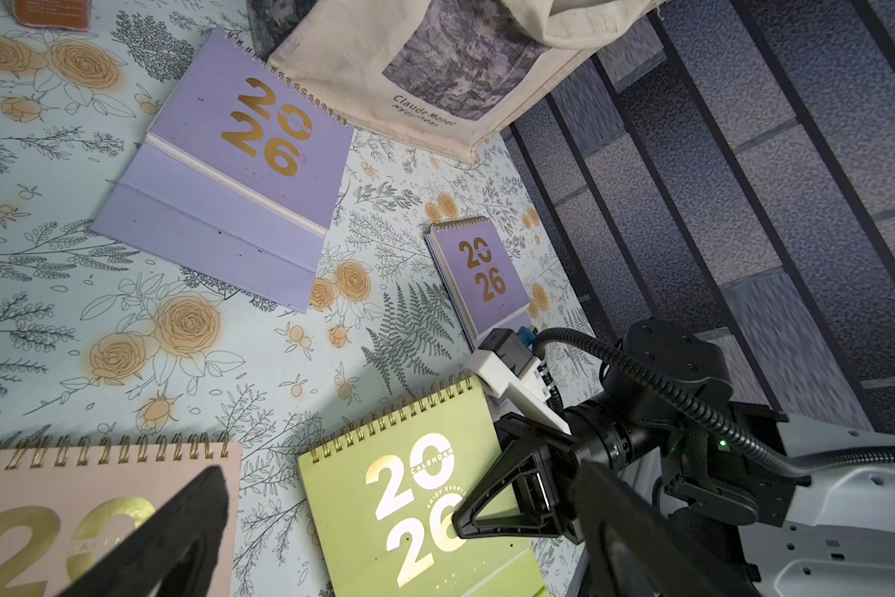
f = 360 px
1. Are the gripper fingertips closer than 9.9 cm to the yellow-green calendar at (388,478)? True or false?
False
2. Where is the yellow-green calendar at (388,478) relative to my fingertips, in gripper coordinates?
Left 0.7 cm, down 15.9 cm, forward 11.2 cm
